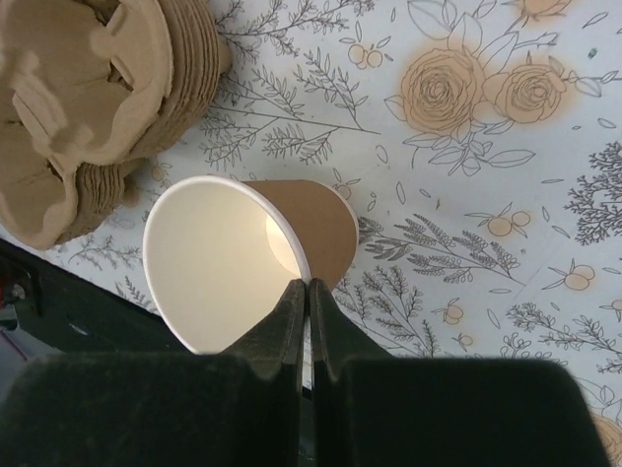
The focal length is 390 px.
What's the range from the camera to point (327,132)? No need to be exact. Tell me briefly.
The depth is 23 centimetres.

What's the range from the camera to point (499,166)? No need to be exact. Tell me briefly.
The depth is 20 centimetres.

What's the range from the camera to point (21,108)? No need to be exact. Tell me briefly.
The depth is 22 centimetres.

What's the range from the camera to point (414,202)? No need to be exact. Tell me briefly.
The depth is 22 centimetres.

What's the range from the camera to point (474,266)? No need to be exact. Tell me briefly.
The depth is 22 centimetres.

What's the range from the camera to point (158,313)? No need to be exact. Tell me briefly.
The depth is 36 centimetres.

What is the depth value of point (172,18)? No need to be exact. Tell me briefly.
I'd estimate 16 centimetres.

